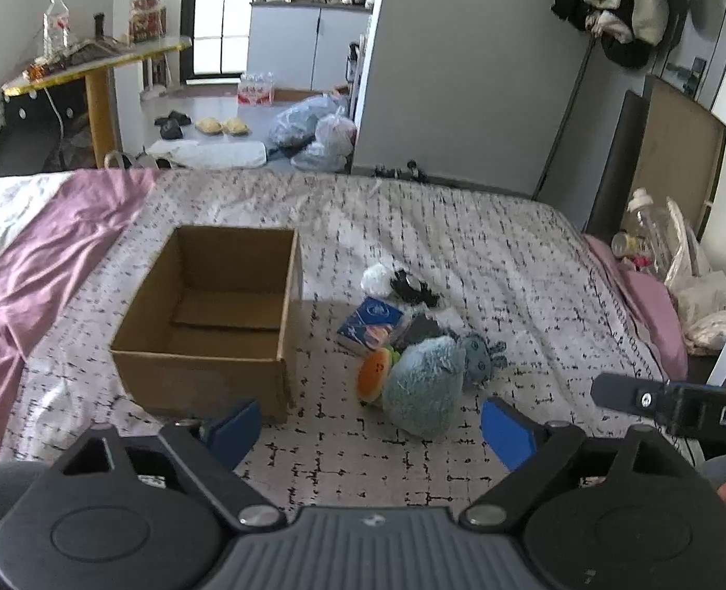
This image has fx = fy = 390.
[INFO] viewer distance to point 507,26: 1.24 m.
[INFO] how much farther point 306,127 is than point 458,314: 1.21 m.
[INFO] nearer the camera, point 484,176 or point 421,491: Point 421,491.
[INFO] depth of point 426,163: 1.72 m.
[INFO] true distance point 356,162 to point 484,176: 0.62 m.
[INFO] range to point 356,162: 1.71 m.
[INFO] distance point 458,314 to point 426,163: 1.38 m.
